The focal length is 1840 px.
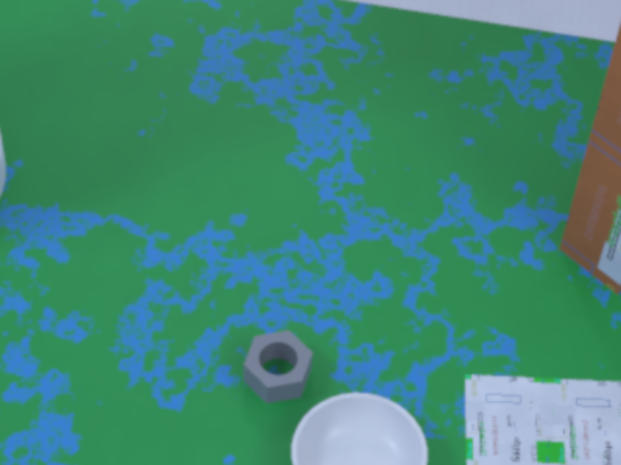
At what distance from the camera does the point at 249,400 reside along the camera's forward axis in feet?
3.844

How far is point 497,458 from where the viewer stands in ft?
3.789

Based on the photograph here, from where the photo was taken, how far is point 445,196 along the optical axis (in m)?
1.270

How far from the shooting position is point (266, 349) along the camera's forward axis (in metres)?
1.176

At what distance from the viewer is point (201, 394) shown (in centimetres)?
117.3

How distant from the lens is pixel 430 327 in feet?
3.965

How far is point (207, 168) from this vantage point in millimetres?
1275

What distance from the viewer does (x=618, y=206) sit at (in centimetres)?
116.7
